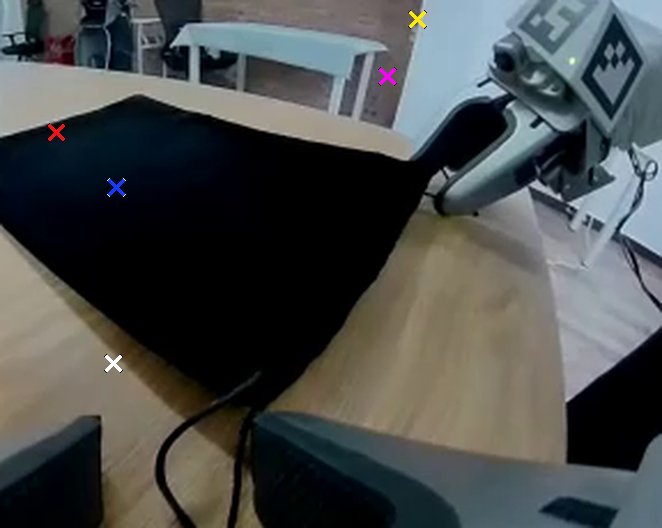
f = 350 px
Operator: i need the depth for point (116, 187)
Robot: 194 mm
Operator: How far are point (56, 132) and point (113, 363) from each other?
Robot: 275 mm
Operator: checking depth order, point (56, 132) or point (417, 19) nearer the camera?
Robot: point (56, 132)
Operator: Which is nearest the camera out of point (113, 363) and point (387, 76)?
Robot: point (113, 363)
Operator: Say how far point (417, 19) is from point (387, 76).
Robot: 480 mm
